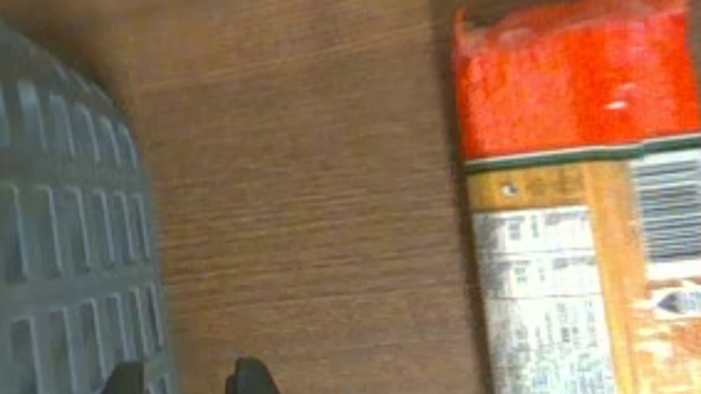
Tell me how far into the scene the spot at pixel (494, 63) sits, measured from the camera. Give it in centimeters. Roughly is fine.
Around 32 centimeters.
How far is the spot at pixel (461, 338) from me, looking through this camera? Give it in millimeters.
Around 351 millimeters.
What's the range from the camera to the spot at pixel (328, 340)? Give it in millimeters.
Around 358 millimeters.
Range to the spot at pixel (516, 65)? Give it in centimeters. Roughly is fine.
Around 32 centimeters.
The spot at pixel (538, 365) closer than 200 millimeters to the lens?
No.
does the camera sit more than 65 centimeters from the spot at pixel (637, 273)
No.
